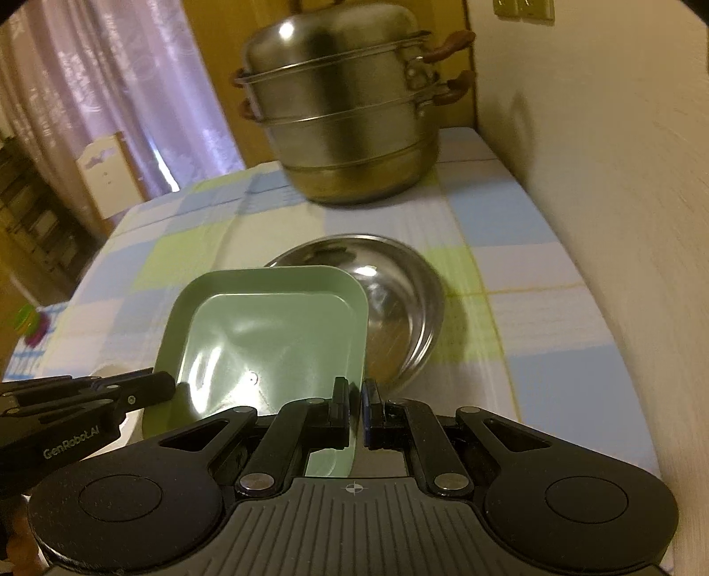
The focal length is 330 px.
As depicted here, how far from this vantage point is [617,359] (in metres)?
0.232

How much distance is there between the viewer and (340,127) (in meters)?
0.369

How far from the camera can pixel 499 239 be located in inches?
14.30

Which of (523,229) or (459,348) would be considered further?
(523,229)

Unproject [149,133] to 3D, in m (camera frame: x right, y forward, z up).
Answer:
(-1.051, 1.311, 0.899)

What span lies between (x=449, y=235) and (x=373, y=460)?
0.274 m

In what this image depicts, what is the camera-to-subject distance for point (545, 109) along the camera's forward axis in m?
0.305

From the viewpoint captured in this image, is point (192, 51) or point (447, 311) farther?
point (192, 51)

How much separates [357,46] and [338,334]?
0.334 meters

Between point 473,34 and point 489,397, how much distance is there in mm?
398

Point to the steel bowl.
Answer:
(399,301)

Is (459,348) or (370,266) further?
(370,266)

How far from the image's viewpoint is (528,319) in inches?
11.29

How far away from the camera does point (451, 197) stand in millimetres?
435

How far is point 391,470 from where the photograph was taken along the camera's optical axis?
223 millimetres

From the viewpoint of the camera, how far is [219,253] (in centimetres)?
47.3

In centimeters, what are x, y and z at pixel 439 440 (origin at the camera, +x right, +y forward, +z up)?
(2.1, 7.3, -3.2)

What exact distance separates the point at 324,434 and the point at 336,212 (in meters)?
0.416
